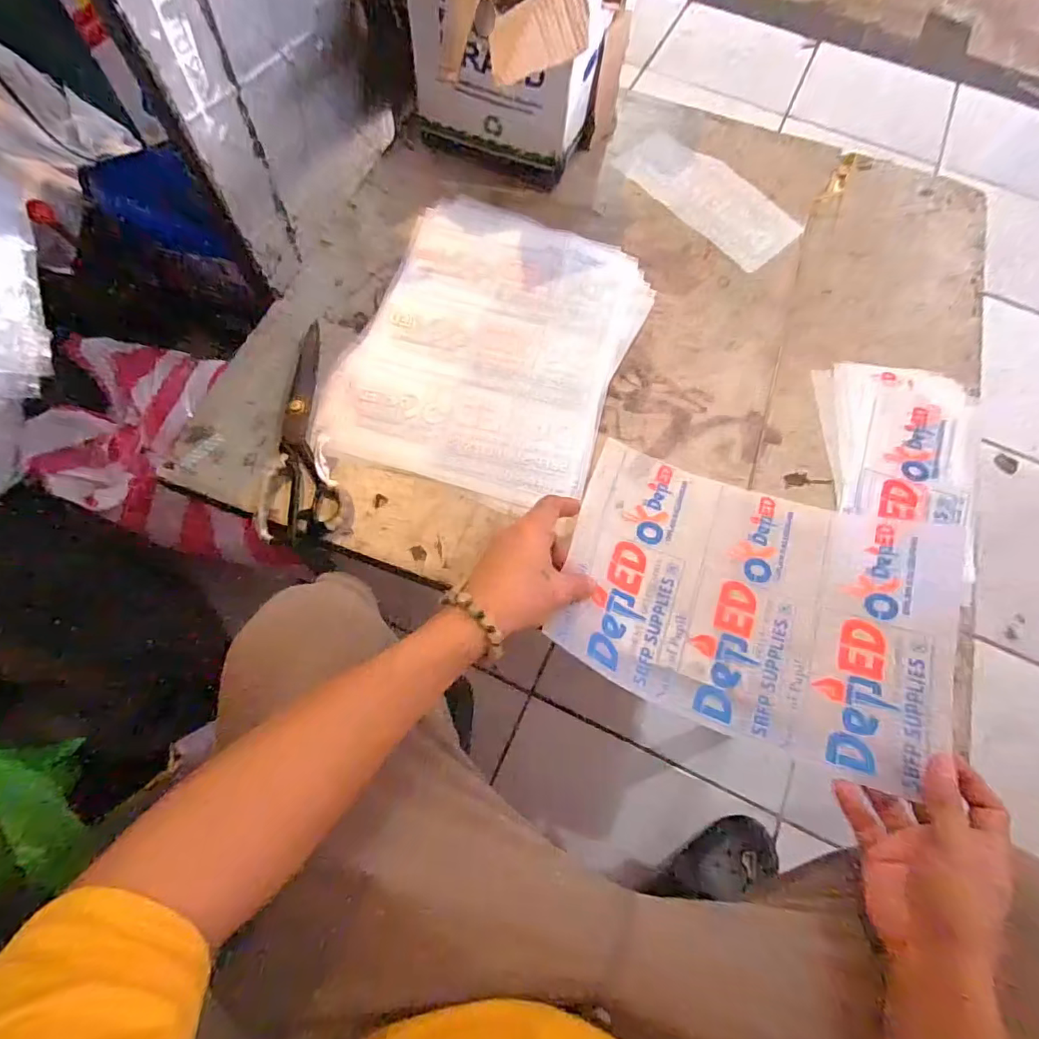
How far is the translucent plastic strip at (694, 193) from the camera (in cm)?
67.9
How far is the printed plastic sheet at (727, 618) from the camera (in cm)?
45.8
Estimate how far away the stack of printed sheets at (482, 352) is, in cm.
56.2
